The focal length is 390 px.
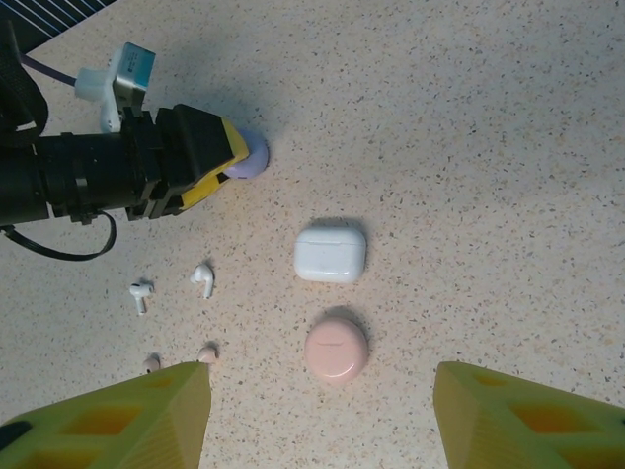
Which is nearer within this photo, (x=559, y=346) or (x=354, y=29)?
(x=559, y=346)

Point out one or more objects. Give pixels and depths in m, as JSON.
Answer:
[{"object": "shut pink case", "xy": [336, 349], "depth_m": 0.286}, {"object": "shut white case", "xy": [331, 254], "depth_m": 0.303}]

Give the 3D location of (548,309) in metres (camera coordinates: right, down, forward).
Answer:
(0.158, 0.050, 0.255)

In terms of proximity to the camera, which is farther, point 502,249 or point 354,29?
point 354,29

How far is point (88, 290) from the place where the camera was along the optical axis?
1.424ft

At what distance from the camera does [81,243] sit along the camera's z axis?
17.97 inches

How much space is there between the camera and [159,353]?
1.232 ft

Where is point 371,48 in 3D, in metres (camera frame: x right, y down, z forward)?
(0.054, -0.170, 0.353)

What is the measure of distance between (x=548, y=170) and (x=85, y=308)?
0.469 metres

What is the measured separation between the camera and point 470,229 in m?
0.286

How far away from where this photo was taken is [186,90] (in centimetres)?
43.9

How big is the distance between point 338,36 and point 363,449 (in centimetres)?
36.2

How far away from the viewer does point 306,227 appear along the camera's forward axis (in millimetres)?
341

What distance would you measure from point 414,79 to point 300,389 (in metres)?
0.276

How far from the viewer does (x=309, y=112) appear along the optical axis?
1.200 feet

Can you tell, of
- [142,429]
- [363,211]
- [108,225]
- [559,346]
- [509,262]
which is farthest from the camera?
[108,225]

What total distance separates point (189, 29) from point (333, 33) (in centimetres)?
19.5

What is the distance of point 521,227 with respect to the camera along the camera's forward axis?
0.272 meters
